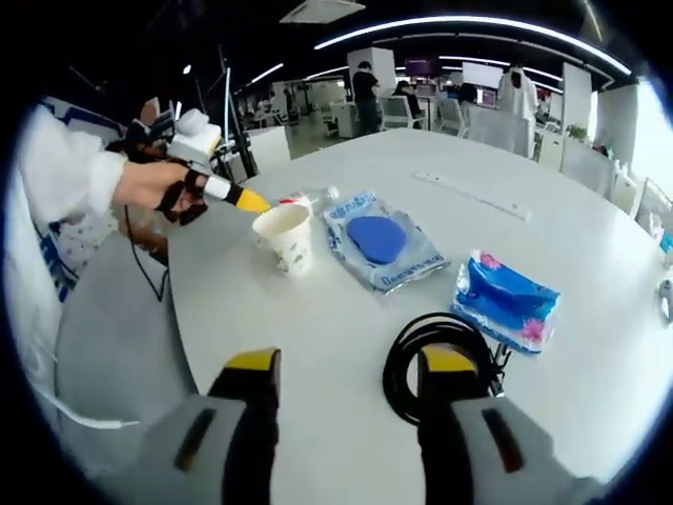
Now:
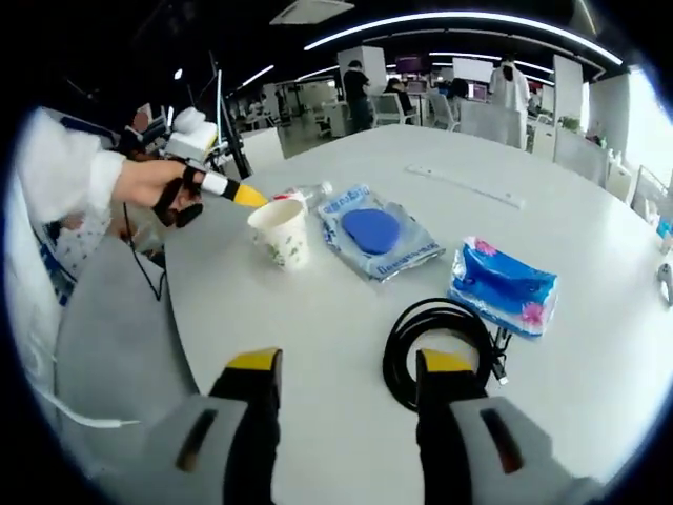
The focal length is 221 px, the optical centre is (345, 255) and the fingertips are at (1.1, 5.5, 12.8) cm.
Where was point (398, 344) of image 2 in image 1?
[399, 356]
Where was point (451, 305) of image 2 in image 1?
[453, 320]
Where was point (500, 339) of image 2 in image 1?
[499, 355]
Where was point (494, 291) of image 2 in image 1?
[497, 307]
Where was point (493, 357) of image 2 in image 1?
[492, 373]
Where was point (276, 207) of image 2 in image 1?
[281, 213]
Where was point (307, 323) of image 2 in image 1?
[309, 331]
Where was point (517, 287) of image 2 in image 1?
[520, 303]
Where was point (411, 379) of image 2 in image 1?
[411, 392]
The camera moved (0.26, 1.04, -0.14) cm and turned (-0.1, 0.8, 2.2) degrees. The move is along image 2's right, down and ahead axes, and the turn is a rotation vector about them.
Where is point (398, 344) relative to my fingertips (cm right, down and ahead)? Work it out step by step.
In image 1: (399, 356)
Lens distortion: too large to triangulate
Estimated depth ≈ 19.2 cm
Right of the camera ≈ 4.9 cm
Down from the camera ≈ 8.4 cm
Offset = (right, down, depth) - fingertips = (4.9, 8.4, 19.2) - (1.1, 5.5, 12.8) = (3.8, 2.9, 6.4) cm
Between the fingers? no
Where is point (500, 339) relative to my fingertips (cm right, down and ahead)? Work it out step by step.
In image 1: (499, 355)
Lens distortion: too large to triangulate
Estimated depth ≈ 16.2 cm
Right of the camera ≈ 14.7 cm
Down from the camera ≈ 8.0 cm
Offset = (right, down, depth) - fingertips = (14.7, 8.0, 16.2) - (1.1, 5.5, 12.8) = (13.6, 2.5, 3.4) cm
Between the fingers? no
